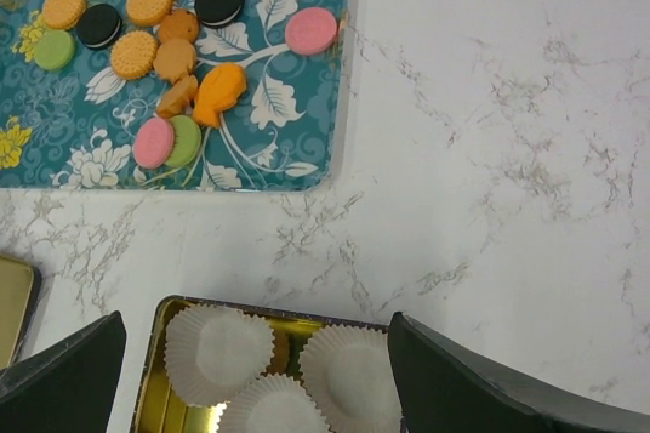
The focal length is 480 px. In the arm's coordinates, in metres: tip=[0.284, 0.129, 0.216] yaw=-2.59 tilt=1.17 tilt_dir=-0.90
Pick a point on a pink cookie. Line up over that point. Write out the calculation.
Pink cookie: at (312, 29)
Going straight down, the gripper lands at: (332, 369)
Gap right in the picture ≈ -0.001 m
Gap up in the picture ≈ 0.278 m
Picture right, in the arm's axes = (cos(yaw), sin(yaw)) = (cos(-2.59), sin(-2.59)) = (-0.852, -0.524)
Picture up, in the arm's axes = (-sin(yaw), cos(yaw)) = (0.524, -0.852)
Move = gap right × picture right + gap up × picture up = -0.001 × (-0.852, -0.524) + 0.278 × (0.524, -0.852) = (0.147, -0.236) m
Target = tip + move = (0.284, 0.129) + (0.147, -0.236) = (0.431, -0.107) m
Length of the move = √(0.147² + (-0.236)²) = 0.278 m
Lined up before moving (within 0.02 m)? 0.278 ≥ 0.02, so no
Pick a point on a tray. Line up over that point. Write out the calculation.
Tray: at (163, 419)
Going straight down, the gripper lands at: (332, 369)
Gap right in the picture ≈ -0.120 m
Gap up in the picture ≈ -0.032 m
Picture right, in the arm's axes = (cos(yaw), sin(yaw)) = (cos(-2.59), sin(-2.59)) = (-0.852, -0.524)
Picture up, in the arm's axes = (-sin(yaw), cos(yaw)) = (0.524, -0.852)
Move = gap right × picture right + gap up × picture up = -0.120 × (-0.852, -0.524) + (-0.032) × (0.524, -0.852) = (0.085, 0.090) m
Target = tip + move = (0.284, 0.129) + (0.085, 0.090) = (0.369, 0.219) m
Length of the move = √(0.085² + 0.090²) = 0.124 m
Lined up before moving (within 0.02 m)? 0.124 ≥ 0.02, so no
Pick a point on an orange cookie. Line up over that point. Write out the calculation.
Orange cookie: at (134, 53)
Going straight down, the gripper lands at: (332, 369)
Gap right in the picture ≈ -0.165 m
Gap up in the picture ≈ 0.287 m
Picture right, in the arm's axes = (cos(yaw), sin(yaw)) = (cos(-2.59), sin(-2.59)) = (-0.852, -0.524)
Picture up, in the arm's axes = (-sin(yaw), cos(yaw)) = (0.524, -0.852)
Move = gap right × picture right + gap up × picture up = -0.165 × (-0.852, -0.524) + 0.287 × (0.524, -0.852) = (0.291, -0.158) m
Target = tip + move = (0.284, 0.129) + (0.291, -0.158) = (0.575, -0.029) m
Length of the move = √(0.291² + (-0.158)²) = 0.331 m
Lined up before moving (within 0.02 m)? 0.331 ≥ 0.02, so no
